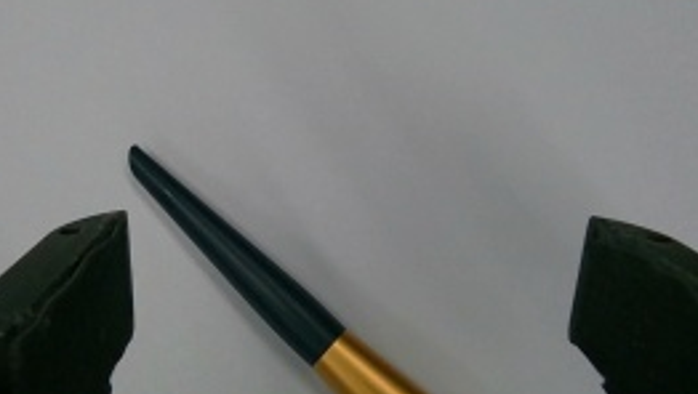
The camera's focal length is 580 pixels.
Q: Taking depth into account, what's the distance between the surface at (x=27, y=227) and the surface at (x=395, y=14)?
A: approximately 16.8 cm
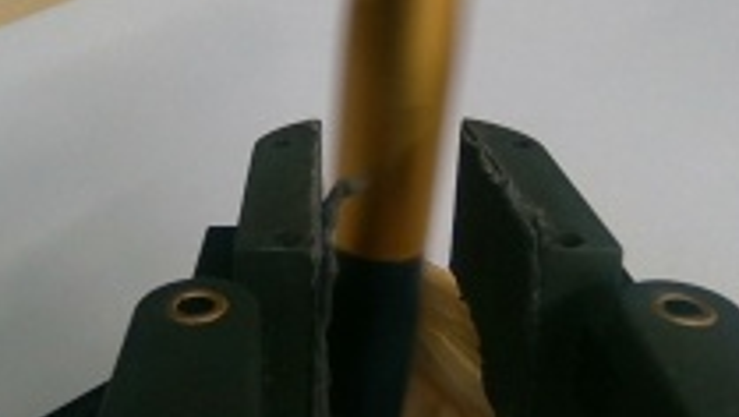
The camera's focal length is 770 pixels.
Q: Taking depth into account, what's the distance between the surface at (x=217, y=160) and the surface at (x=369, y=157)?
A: approximately 15.5 cm
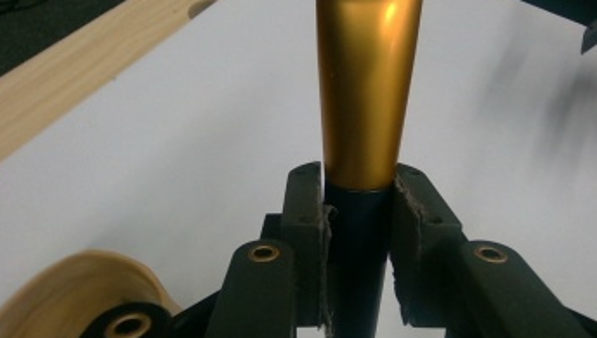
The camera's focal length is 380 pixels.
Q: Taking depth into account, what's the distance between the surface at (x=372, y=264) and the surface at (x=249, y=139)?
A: approximately 23.7 cm
